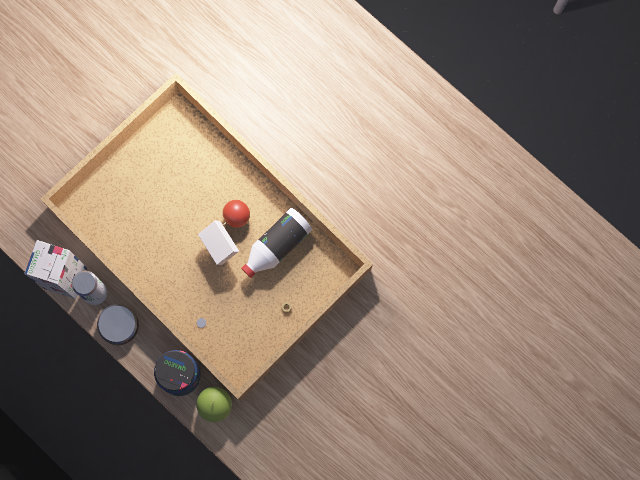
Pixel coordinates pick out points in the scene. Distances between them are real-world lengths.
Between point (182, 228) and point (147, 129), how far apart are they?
23.9cm

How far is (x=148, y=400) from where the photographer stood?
3.412 meters

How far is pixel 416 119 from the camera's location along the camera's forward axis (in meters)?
2.661

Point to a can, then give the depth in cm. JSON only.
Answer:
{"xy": [117, 324], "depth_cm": 252.5}

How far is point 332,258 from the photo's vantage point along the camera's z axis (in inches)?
102.03

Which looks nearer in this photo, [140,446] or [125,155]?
[125,155]

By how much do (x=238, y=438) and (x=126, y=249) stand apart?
475 mm

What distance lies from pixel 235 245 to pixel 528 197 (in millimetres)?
654

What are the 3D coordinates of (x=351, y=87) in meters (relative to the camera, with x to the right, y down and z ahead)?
(0.071, -0.342, 2.674)

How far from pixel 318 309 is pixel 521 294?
441mm

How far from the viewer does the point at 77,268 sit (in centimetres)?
249.7

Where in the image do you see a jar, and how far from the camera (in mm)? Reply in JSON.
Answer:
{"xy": [177, 373], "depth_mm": 2432}

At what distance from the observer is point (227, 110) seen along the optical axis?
8.725ft

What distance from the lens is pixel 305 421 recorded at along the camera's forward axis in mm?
2523

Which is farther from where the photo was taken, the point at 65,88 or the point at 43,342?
the point at 43,342

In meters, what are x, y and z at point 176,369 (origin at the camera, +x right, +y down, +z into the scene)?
(-0.293, 0.264, 2.434)

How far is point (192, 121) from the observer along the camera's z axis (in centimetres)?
265.0

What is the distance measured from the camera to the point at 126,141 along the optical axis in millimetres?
2639
